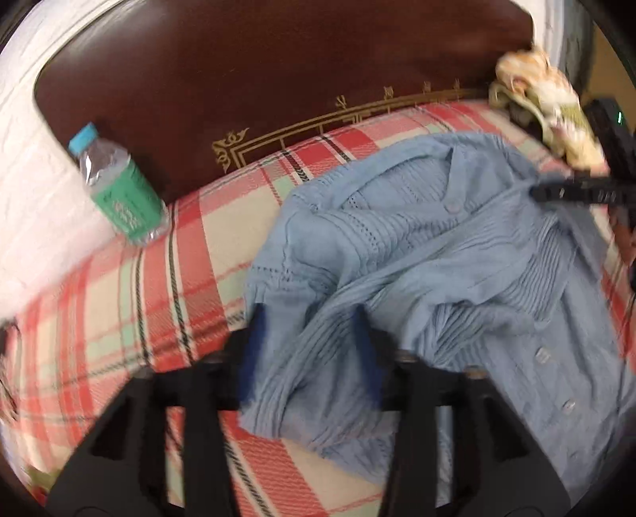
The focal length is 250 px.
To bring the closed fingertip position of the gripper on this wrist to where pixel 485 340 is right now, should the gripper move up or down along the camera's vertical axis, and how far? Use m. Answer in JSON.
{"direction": "down", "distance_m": 0.025}

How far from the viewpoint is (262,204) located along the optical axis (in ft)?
0.744

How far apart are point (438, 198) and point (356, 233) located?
10.2 centimetres

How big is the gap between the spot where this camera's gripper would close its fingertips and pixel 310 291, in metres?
0.021

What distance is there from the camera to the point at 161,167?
231mm

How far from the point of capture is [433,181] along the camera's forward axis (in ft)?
0.674

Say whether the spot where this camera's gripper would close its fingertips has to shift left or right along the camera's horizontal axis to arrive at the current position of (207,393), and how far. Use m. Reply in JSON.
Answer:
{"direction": "left", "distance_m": 0.031}

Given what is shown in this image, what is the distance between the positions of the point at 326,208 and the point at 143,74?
0.215m

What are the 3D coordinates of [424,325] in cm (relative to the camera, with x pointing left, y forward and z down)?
(-6.1, 11.4, 4.1)

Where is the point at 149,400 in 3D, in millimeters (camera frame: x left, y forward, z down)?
(51, 55, 49)

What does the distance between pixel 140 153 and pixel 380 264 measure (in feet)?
0.852

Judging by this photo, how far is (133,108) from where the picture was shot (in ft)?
0.536

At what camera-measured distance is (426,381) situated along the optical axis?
64 millimetres

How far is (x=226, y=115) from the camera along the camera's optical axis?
0.734ft

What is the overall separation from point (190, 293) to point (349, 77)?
288 mm

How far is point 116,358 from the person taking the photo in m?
0.167

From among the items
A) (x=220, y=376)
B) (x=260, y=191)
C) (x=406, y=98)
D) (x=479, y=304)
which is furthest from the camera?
(x=406, y=98)

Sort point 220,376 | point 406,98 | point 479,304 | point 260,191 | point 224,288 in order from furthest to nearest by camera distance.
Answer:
point 406,98, point 260,191, point 224,288, point 479,304, point 220,376

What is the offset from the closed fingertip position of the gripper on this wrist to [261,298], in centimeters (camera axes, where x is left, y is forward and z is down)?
(2.8, 1.3, -0.5)

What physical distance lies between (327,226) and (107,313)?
0.249 meters

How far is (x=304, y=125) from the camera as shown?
0.268 m

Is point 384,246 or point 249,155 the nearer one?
point 384,246

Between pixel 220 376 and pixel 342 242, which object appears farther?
pixel 342 242

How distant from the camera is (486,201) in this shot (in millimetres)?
177

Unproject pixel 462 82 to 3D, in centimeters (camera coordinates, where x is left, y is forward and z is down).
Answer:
(-25.8, 27.8, -27.8)

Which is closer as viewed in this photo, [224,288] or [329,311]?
[329,311]

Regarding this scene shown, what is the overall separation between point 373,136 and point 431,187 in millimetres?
100
